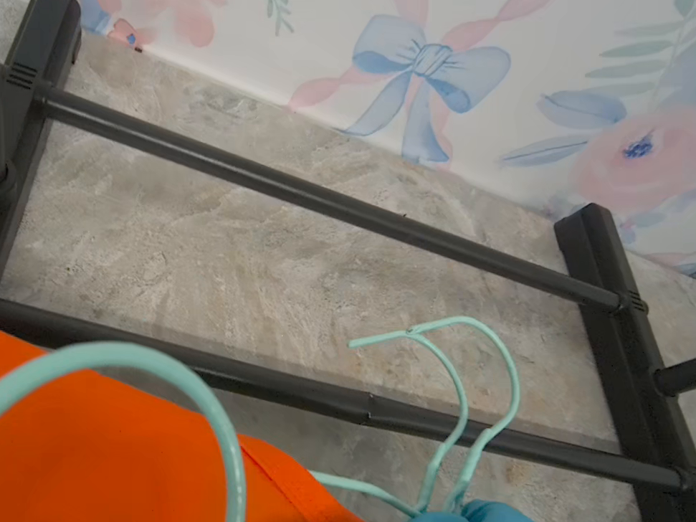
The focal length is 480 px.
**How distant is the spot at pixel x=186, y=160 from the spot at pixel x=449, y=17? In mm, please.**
262 millimetres

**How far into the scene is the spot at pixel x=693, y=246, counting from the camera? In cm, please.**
74.8 centimetres

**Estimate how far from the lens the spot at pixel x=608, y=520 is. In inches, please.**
17.2 inches

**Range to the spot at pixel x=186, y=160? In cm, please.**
34.3 centimetres

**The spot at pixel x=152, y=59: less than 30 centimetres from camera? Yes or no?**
no

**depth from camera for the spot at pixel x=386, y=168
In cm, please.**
51.3 centimetres

